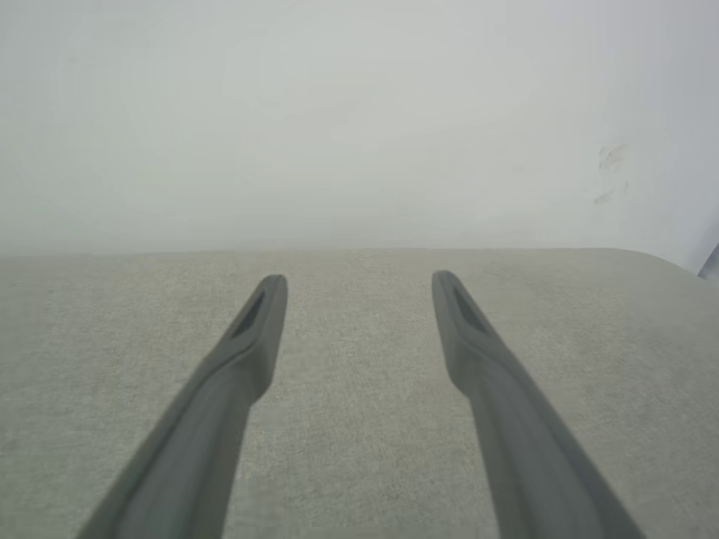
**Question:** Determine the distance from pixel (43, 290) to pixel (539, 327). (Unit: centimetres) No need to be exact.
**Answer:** 43

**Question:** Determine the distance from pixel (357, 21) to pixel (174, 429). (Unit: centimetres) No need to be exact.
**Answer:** 53

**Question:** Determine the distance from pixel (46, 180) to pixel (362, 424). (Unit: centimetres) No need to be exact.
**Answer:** 51

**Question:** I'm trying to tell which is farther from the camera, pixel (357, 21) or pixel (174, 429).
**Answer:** pixel (357, 21)

